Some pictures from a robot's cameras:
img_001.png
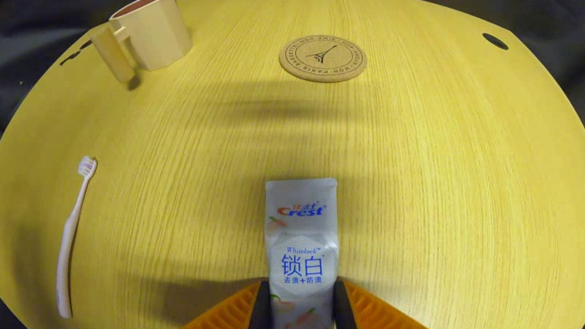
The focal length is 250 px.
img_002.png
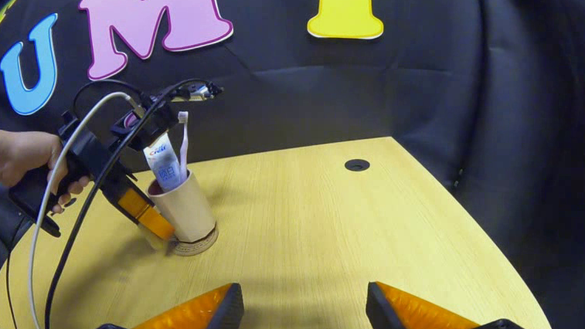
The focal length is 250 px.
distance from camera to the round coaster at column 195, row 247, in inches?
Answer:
14.1 in
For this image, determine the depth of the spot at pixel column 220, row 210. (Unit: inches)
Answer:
17.8 in
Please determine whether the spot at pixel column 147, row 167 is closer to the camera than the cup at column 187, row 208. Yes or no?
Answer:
no
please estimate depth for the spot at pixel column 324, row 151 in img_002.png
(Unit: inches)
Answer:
24.3 in
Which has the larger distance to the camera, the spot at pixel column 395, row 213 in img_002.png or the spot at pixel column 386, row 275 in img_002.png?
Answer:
the spot at pixel column 395, row 213 in img_002.png
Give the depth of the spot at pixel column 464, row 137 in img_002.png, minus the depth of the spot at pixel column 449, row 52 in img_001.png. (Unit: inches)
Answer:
11.6 in
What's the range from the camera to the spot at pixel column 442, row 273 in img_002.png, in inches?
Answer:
9.5 in
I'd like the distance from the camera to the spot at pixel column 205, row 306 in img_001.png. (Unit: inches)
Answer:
5.3 in
